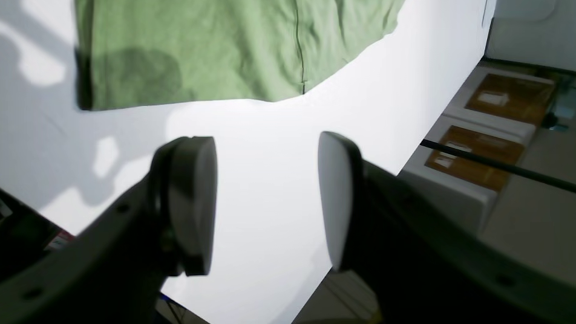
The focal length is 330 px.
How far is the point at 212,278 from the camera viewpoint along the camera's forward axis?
347 mm

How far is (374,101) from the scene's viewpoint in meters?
0.471

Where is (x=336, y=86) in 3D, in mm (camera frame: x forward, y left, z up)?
(378, -53, 84)

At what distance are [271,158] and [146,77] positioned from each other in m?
0.163

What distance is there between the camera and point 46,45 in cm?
15.8

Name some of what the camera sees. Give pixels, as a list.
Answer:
- grey floor (559, 230)

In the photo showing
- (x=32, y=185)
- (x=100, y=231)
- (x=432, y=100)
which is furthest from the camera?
(x=432, y=100)

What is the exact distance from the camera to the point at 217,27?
22.8 centimetres

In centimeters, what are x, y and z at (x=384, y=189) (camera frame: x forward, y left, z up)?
(8.4, -2.4, -0.7)

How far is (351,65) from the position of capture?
0.382 metres

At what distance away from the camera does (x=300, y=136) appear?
36.4cm

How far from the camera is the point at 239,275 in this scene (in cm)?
39.2

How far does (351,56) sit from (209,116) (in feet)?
0.631

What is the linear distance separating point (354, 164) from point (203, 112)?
0.182 m

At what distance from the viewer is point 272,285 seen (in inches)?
18.57

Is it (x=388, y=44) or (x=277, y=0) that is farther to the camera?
(x=388, y=44)

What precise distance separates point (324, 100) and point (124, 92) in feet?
0.732

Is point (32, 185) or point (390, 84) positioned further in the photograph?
point (390, 84)
